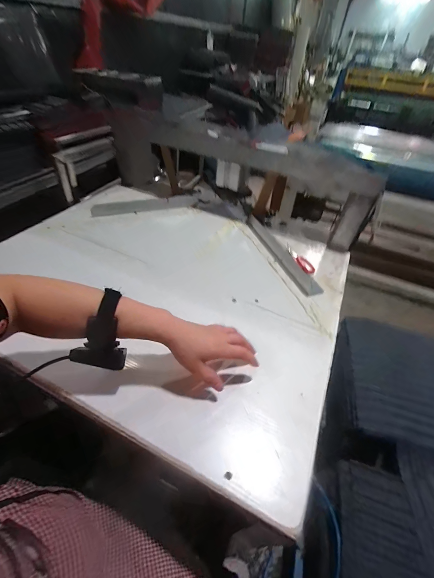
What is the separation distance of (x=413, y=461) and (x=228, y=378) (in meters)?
0.74

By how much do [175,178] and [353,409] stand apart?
43.03 inches

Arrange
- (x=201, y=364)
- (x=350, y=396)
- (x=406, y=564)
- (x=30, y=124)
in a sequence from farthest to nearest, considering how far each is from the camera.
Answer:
(x=30, y=124) > (x=350, y=396) > (x=406, y=564) > (x=201, y=364)

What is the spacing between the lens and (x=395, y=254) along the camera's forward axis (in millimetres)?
1959

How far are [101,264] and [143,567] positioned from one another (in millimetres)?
656

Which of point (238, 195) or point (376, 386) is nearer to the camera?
point (238, 195)

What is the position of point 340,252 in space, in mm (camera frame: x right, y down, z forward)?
(342, -101, 728)

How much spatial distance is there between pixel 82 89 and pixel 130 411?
1.45 m

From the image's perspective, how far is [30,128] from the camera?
972 millimetres

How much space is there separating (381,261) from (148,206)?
1922 mm

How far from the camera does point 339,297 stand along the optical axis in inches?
23.21

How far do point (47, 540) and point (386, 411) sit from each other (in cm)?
93.1

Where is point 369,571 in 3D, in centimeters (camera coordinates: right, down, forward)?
(34.9, 64.8, 59.9)

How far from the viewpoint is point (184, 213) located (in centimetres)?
86.2

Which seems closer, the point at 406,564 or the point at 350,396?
the point at 406,564

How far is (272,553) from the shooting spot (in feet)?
2.78

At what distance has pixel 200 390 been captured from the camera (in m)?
0.42

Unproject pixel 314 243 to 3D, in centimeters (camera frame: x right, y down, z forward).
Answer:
(28.0, -12.9, 74.9)

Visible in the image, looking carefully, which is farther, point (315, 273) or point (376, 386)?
point (376, 386)

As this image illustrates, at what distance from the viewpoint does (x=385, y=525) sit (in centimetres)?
64.5

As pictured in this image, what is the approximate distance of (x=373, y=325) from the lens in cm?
109.7

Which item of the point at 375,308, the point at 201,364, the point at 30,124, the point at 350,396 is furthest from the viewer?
the point at 375,308

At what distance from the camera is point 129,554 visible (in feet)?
1.40
